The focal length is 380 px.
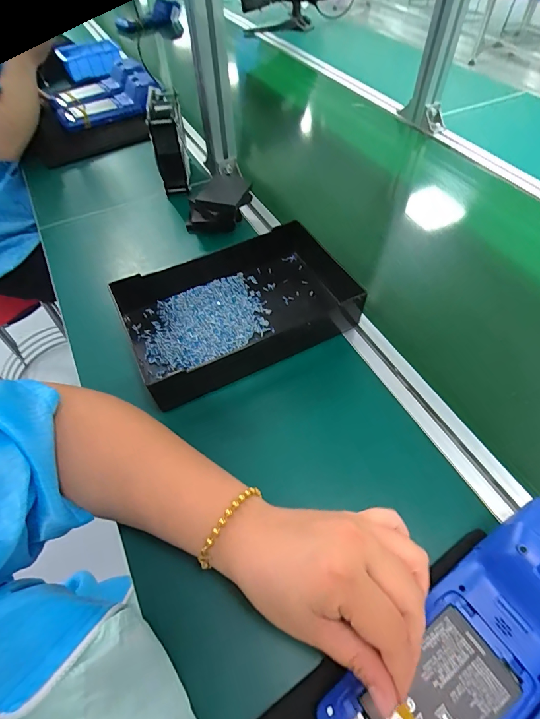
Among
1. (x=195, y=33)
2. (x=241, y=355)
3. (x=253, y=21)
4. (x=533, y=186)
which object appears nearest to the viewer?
(x=241, y=355)

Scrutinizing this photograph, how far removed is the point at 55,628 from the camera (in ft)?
0.73

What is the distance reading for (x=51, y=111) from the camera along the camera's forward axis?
78.4 centimetres

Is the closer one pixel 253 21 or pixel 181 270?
pixel 181 270

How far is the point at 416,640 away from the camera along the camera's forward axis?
8.63 inches

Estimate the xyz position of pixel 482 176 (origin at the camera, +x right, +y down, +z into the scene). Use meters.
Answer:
(0.519, -0.448, 0.933)

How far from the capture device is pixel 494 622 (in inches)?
10.37

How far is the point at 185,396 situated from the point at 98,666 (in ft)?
0.75

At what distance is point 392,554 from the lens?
237 mm

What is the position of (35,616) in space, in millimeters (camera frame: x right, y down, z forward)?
(-134, 147, 218)

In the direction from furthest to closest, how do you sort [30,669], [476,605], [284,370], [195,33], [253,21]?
[253,21], [195,33], [284,370], [476,605], [30,669]

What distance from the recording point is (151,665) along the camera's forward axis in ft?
0.84

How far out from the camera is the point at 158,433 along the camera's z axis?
1.049 feet

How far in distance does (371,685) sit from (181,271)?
421mm

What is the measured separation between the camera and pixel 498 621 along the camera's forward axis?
26.3cm

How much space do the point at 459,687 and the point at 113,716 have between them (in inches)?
8.35

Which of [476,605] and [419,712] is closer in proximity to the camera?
[419,712]

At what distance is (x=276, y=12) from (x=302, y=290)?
1355 millimetres

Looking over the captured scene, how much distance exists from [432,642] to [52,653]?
0.24 metres

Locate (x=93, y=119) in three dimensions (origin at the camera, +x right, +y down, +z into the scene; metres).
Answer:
(-0.355, -0.483, 0.768)

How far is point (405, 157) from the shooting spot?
87.0cm

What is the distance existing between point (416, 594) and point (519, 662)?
9.7 cm

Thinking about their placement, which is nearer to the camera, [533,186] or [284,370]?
[284,370]
